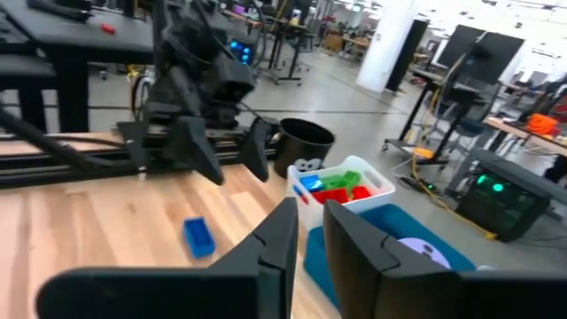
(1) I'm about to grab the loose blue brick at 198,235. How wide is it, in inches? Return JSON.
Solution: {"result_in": 1.7}
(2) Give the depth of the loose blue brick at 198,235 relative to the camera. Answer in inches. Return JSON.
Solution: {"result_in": 18.2}
